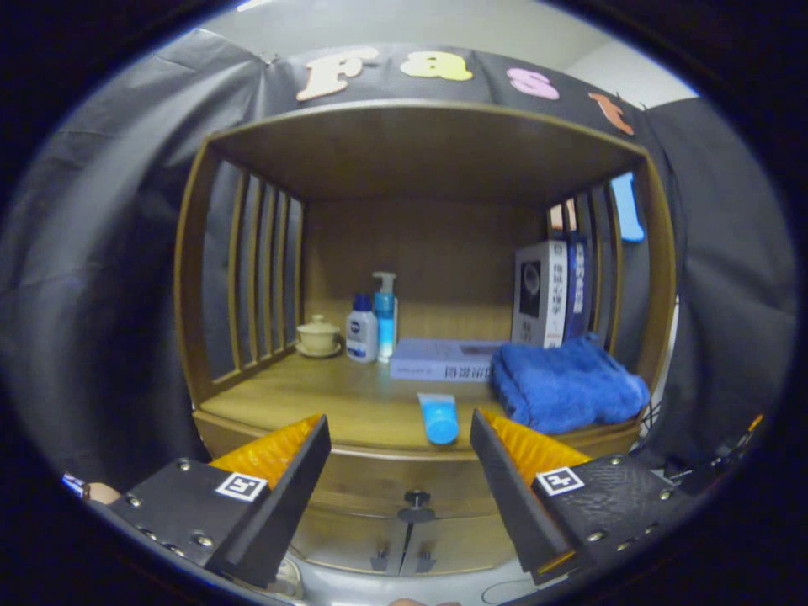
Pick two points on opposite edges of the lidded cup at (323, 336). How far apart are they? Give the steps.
True span ≈ 8.7 cm
Opposite edges: (296, 336), (341, 336)
Span in pixels = 341 - 296 = 45 px
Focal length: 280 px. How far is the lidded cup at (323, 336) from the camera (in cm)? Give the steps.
Distance from the camera = focal length * true span / span in pixels = 280 * 8.7 / 45 = 54.1 cm
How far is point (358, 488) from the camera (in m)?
0.230
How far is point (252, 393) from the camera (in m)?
0.321
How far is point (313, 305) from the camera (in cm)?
58.9
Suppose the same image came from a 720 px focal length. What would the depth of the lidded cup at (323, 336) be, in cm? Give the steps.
Distance from the camera = focal length * true span / span in pixels = 720 * 8.7 / 45 = 139.2 cm
